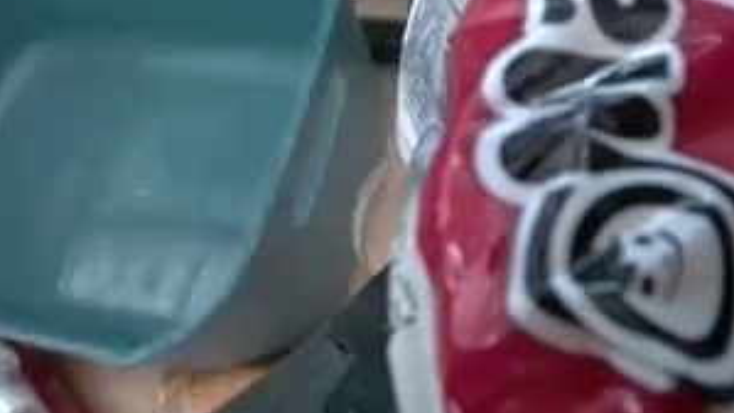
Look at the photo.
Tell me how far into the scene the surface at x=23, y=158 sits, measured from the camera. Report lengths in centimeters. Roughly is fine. 46 centimeters.
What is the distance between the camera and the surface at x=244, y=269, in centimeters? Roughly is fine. 27 centimeters.
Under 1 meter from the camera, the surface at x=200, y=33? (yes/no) Yes.
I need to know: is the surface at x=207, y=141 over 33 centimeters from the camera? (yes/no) Yes.
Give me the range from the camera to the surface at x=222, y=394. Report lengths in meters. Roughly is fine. 0.34 meters.
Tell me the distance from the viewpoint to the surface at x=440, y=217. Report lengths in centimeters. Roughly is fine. 6 centimeters.
